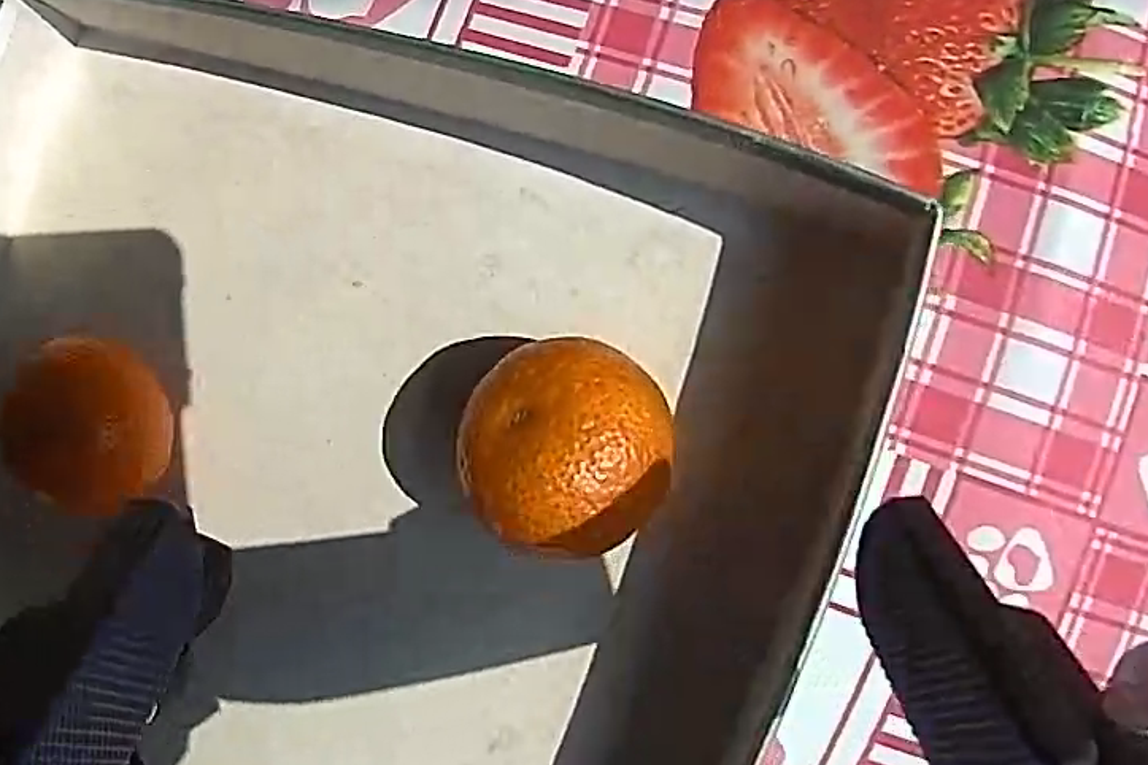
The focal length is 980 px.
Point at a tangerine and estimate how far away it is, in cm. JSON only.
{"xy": [562, 448], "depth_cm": 15.3}
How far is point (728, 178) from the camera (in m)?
0.173
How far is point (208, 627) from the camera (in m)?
0.198
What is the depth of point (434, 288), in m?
0.197
